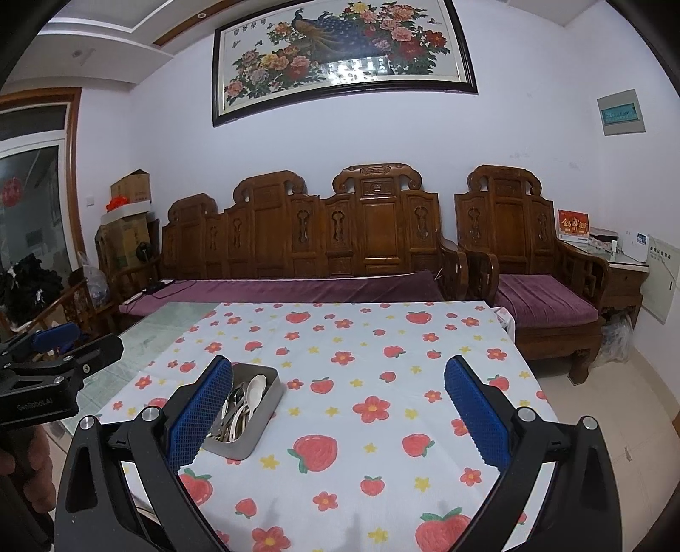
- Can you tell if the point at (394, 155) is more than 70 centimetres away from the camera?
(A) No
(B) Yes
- B
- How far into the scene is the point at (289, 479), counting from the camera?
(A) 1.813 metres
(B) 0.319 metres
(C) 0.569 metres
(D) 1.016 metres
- B
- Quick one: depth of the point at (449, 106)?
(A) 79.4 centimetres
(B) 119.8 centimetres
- B
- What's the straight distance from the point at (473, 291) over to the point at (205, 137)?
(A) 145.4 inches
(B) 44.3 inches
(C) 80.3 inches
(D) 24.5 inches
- C
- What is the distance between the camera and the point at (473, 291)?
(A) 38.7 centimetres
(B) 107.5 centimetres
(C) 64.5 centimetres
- B
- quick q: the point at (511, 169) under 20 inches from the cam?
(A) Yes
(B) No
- B
